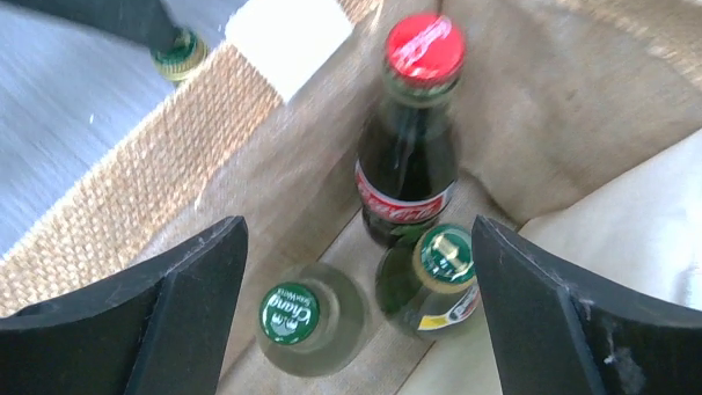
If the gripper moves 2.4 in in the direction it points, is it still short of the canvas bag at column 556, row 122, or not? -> yes
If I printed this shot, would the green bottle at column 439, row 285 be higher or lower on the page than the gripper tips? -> lower
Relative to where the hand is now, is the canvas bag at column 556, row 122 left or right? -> right
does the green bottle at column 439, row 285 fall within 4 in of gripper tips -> yes
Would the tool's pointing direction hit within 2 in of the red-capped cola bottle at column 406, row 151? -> yes
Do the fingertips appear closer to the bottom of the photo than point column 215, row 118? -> yes
